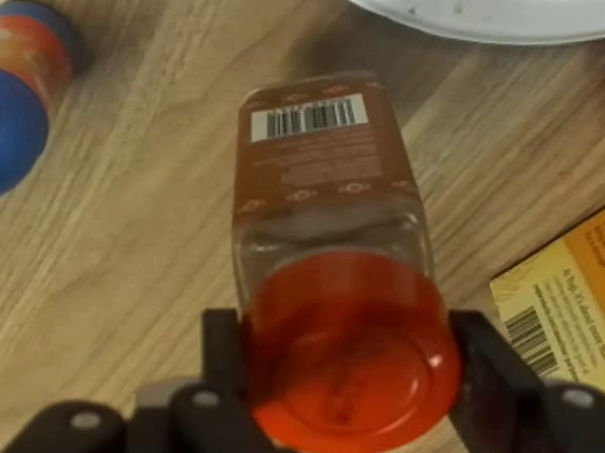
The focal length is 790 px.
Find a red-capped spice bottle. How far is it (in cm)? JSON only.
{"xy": [353, 361], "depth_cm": 15.1}
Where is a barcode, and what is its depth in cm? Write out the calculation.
Position in the image: (339, 113)
Endpoints: (251, 126), (363, 108)
Apparent size = sqrt((363 - 251)^2 + (126 - 108)^2) = 113 px
True size: about 2.9 cm
Distance from the camera = focal length * true size / apparent size = 790 * 2.9 / 113 = 20.3 cm
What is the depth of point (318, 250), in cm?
16.7
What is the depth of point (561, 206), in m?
0.30
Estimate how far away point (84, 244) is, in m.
0.32
